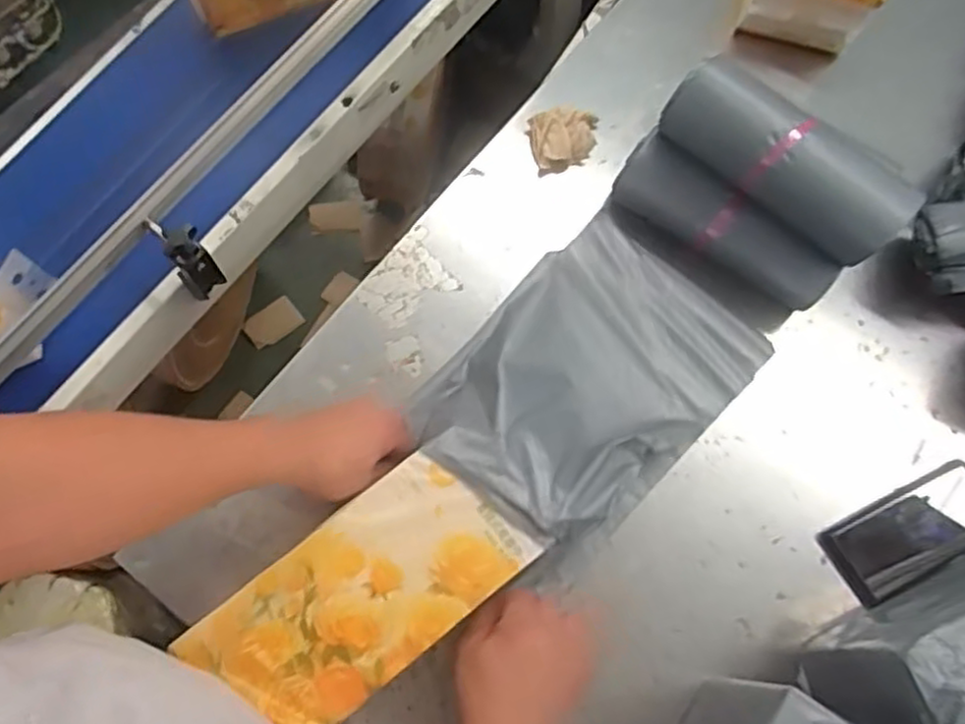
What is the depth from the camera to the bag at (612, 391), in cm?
68.2
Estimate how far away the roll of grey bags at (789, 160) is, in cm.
68.6
